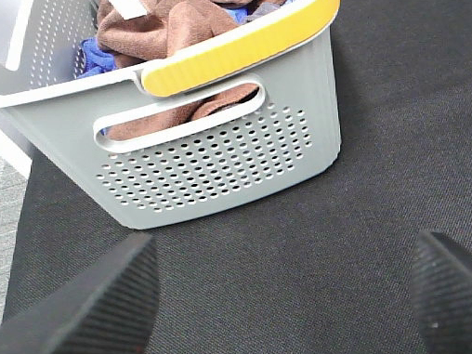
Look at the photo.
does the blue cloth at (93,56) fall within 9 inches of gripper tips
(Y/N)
N

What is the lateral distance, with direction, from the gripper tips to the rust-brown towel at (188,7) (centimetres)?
left: 8.1 centimetres

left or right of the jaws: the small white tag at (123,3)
left

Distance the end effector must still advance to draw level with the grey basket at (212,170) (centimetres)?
24.6 centimetres

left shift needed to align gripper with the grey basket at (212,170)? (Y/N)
Y

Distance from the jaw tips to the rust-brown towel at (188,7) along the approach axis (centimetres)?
32.9 centimetres

